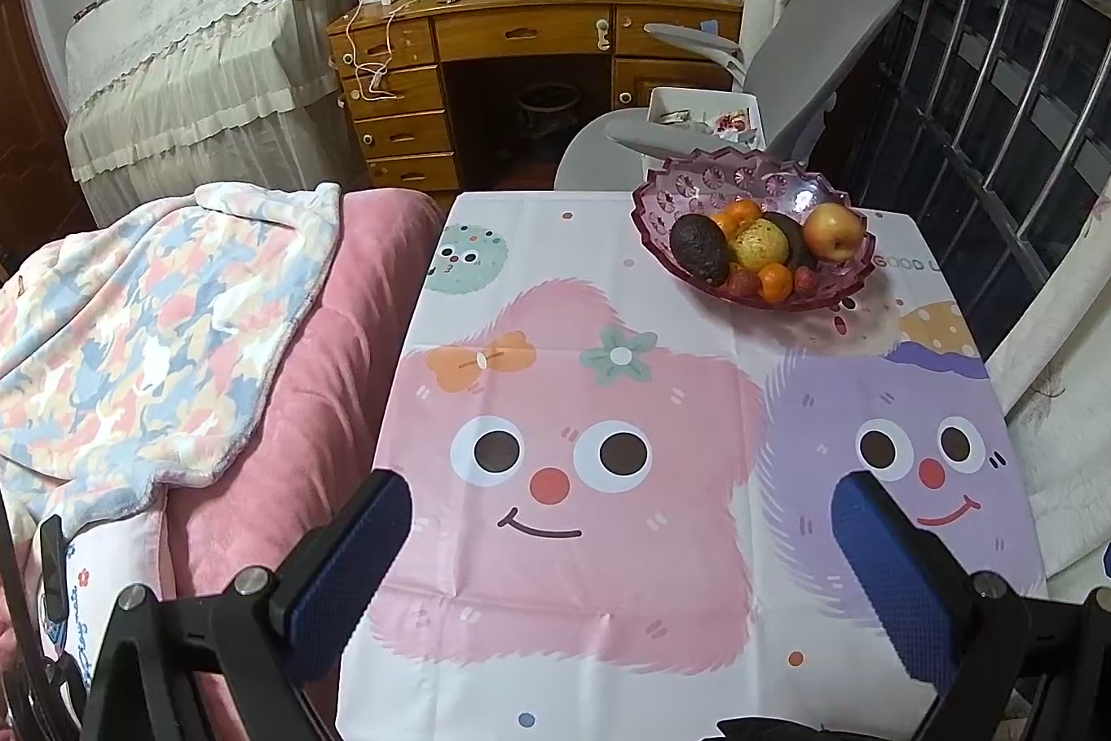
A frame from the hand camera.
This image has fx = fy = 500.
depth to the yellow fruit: 49.8 cm
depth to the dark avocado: 47.4 cm
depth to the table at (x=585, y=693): 30.3 cm
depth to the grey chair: 80.5 cm
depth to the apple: 48.2 cm
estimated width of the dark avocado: 7.3 cm
